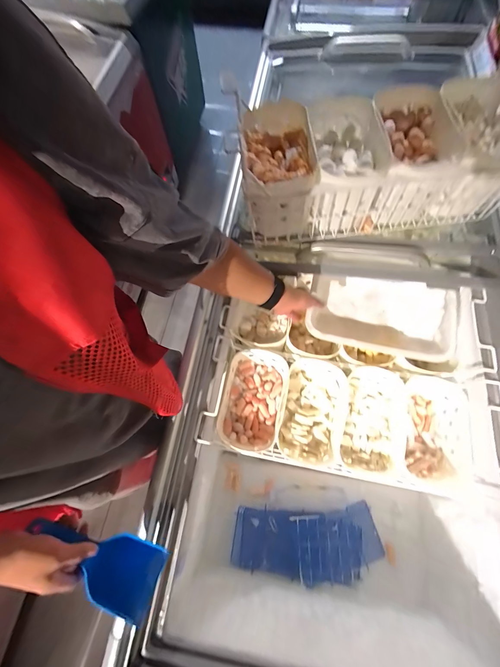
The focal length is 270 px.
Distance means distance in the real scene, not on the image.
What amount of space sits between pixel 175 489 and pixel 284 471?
0.452 metres

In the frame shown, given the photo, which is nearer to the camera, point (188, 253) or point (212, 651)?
point (188, 253)

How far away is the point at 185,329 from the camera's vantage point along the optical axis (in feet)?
5.566

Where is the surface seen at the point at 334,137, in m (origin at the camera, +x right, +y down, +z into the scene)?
(0.220, -0.510, 0.710)

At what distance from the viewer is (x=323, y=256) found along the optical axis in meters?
0.774

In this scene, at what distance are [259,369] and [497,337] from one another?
612 mm

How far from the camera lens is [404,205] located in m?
0.685

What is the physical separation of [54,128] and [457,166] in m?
0.755

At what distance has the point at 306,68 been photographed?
5.509 ft

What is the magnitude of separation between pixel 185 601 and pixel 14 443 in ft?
1.963

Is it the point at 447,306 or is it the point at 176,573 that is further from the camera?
the point at 447,306

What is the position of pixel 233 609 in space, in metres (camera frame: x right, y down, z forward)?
(-0.036, 0.610, 0.604)

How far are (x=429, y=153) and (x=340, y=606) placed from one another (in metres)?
1.164

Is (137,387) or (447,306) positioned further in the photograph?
(447,306)

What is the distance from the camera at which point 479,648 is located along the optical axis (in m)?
0.558

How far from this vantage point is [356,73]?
5.099ft

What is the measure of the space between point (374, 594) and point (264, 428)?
54.8cm

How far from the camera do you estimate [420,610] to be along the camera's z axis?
2.299ft

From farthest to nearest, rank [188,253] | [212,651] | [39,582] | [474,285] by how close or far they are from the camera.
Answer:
[474,285] → [212,651] → [39,582] → [188,253]

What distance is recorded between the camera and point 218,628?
1.778ft

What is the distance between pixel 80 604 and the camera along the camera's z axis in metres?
1.357

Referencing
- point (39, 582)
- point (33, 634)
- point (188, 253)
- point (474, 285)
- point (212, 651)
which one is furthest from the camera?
point (33, 634)

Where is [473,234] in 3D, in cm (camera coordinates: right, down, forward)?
(62.4, -27.7, 76.3)
